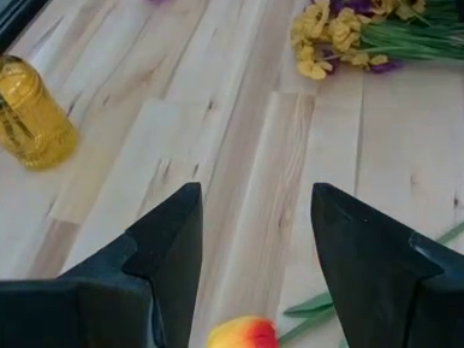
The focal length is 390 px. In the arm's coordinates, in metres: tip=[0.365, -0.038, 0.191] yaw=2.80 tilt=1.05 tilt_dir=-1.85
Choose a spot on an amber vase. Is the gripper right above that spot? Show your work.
Amber vase: at (7, 101)
Going straight down, the gripper lands: below the picture
Gap right in the picture ≈ -0.198 m
Gap up in the picture ≈ 0.169 m
Picture right, in the arm's axes = (cos(yaw), sin(yaw)) = (cos(2.80), sin(2.80)) = (-0.942, 0.335)
Picture up, in the arm's axes = (-sin(yaw), cos(yaw)) = (-0.335, -0.942)
Move = gap right * picture right + gap up * picture up = -0.198 * (-0.942, 0.335) + 0.169 * (-0.335, -0.942) = (0.130, -0.226) m
New position = tip + move = (0.365, -0.038) + (0.130, -0.226) = (0.495, -0.264) m
Distance to move = sqrt(0.130^2 + (-0.226)^2) = 0.261 m
Lined up (within 0.02 m)? 0.261 >= 0.02, so no
